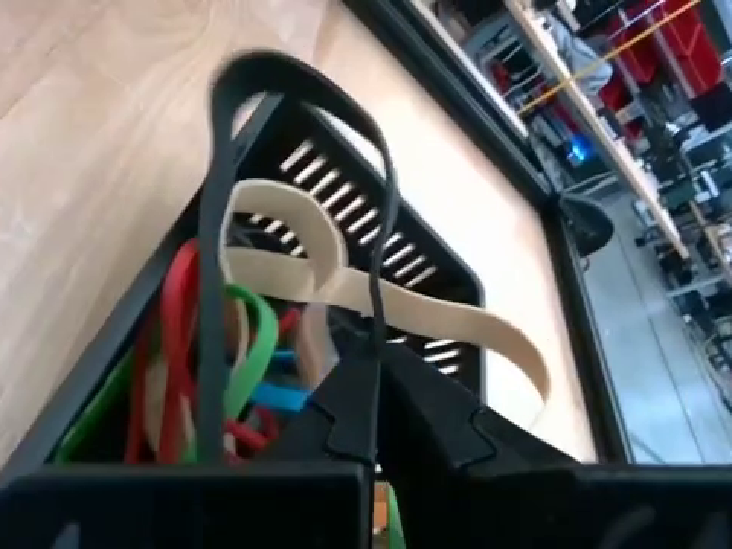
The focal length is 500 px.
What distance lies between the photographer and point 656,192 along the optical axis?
2707 millimetres

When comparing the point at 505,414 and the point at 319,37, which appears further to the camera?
the point at 319,37

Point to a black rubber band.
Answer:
(293, 92)

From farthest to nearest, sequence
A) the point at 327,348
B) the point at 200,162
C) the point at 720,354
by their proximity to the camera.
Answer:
the point at 720,354 > the point at 200,162 > the point at 327,348

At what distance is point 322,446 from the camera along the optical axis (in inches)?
2.44

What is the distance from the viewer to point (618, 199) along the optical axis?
8.994ft

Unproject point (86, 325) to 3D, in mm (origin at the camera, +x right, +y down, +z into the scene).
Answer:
(-77, 14, 130)

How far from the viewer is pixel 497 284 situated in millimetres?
365

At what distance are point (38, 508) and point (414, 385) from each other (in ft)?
0.194

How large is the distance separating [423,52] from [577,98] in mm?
1910

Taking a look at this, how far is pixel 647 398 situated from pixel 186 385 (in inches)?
170.55

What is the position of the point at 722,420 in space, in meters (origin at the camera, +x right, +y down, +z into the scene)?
(3.196, 1.315, 4.684)

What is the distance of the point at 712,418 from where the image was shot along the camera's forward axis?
4.698 meters

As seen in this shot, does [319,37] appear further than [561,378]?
No

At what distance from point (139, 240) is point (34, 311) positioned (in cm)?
4.1

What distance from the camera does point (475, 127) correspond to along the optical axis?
0.456 metres

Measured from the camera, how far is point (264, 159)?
0.164 metres

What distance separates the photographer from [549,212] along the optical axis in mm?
519
